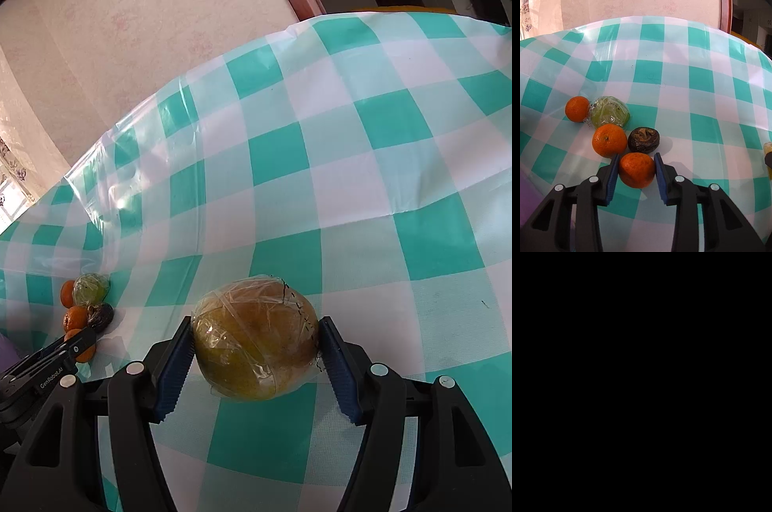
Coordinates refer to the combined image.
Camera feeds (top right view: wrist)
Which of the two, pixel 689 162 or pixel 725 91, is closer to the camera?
pixel 689 162

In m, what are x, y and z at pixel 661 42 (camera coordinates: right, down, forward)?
(0.040, -0.194, 0.227)

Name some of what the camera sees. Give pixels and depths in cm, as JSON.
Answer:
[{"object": "dark brown wrinkled fruit", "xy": [643, 142], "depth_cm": 13.8}]

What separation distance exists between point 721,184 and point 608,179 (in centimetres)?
13.8

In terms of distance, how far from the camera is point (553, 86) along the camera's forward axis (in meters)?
0.171

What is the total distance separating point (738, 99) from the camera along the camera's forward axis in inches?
7.97

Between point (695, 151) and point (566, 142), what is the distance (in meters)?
0.194

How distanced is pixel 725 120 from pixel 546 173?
12.37 inches

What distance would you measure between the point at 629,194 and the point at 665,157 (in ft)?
0.209

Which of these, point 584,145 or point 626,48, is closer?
point 584,145

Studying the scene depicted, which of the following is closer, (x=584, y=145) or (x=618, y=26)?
(x=584, y=145)

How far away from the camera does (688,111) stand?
202 mm

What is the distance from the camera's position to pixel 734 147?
15.6cm

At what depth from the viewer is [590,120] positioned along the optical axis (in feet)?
0.542

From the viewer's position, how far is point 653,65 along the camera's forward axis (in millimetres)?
233

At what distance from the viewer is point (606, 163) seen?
0.455 feet

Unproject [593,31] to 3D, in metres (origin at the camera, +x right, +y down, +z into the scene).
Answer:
(-0.142, -0.265, 0.232)

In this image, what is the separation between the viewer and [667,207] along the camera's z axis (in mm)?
105
